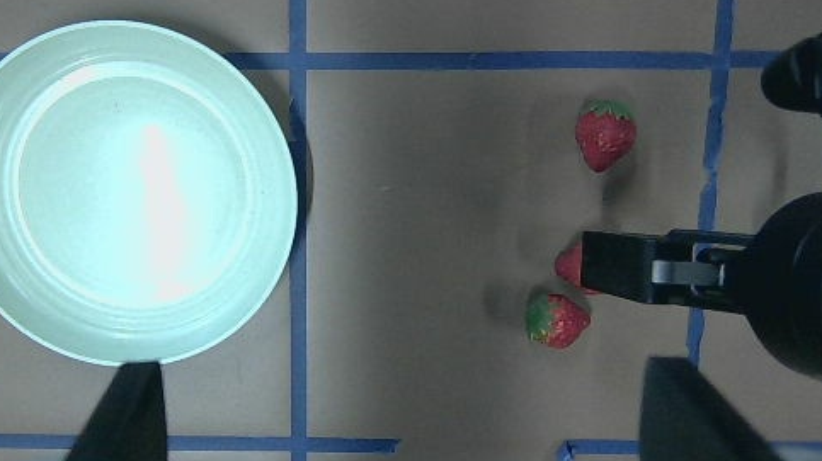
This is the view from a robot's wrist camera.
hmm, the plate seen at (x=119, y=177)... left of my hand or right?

I'd say left.

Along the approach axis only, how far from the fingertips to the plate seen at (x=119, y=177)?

Roughly 30.4 cm.

